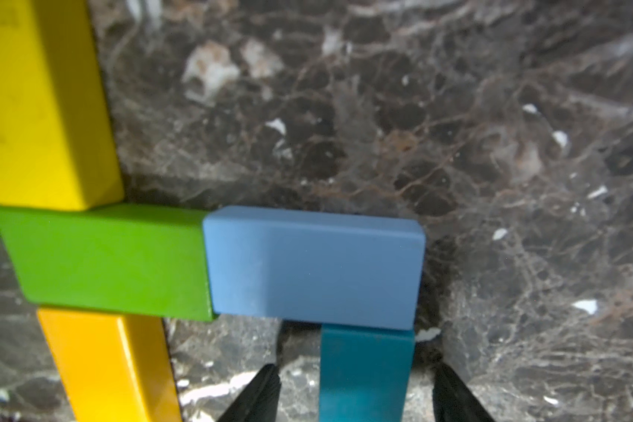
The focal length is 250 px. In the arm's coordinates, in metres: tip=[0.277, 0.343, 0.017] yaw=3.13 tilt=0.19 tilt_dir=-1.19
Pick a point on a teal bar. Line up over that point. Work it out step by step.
Teal bar: at (364, 387)
Spot straight below the gripper: (355, 371)
Offset right in the picture ~ 0.003 m
Offset up in the picture ~ 0.003 m
Picture right, in the arm's axes = (cos(yaw), sin(yaw)) = (cos(3.13), sin(3.13)) = (-1.000, 0.012)
Picture up, in the arm's axes = (-sin(yaw), cos(yaw)) = (-0.012, -1.000)
Move = offset right * picture right + offset up * picture up = 0.003 * (-1.000, 0.012) + 0.003 * (-0.012, -1.000) = (-0.003, -0.003) m
New position = tip + move = (0.277, 0.343) + (-0.003, -0.003) = (0.274, 0.340) m
Length of the move = sqrt((-0.003)**2 + (-0.003)**2) = 0.004 m
Lined up to begin with (within 0.02 m)? 0.004 < 0.02, so yes
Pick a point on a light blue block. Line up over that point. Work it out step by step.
Light blue block: at (313, 266)
Spot straight below the gripper: (355, 371)
Offset right in the picture ~ -0.012 m
Offset up in the picture ~ 0.046 m
Picture right, in the arm's axes = (cos(yaw), sin(yaw)) = (cos(3.13), sin(3.13)) = (-1.000, 0.012)
Picture up, in the arm's axes = (-sin(yaw), cos(yaw)) = (-0.012, -1.000)
Move = offset right * picture right + offset up * picture up = -0.012 * (-1.000, 0.012) + 0.046 * (-0.012, -1.000) = (0.011, -0.046) m
New position = tip + move = (0.277, 0.343) + (0.011, -0.046) = (0.288, 0.297) m
Length of the move = sqrt(0.011**2 + (-0.046)**2) = 0.047 m
Lined up to begin with (within 0.02 m)? 0.047 >= 0.02, so no
